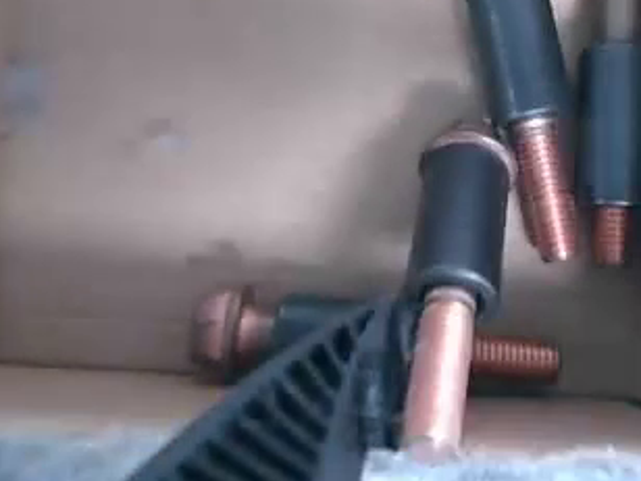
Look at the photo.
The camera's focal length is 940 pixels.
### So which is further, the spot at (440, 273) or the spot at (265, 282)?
the spot at (265, 282)

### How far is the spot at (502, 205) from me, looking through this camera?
0.185 meters

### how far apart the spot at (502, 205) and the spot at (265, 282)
0.057 meters

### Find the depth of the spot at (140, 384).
0.200 meters

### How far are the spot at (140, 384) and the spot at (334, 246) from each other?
0.048 meters

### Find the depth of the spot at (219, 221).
0.213 meters

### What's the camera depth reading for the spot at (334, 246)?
0.210 meters

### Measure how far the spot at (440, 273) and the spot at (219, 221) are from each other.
0.061 meters

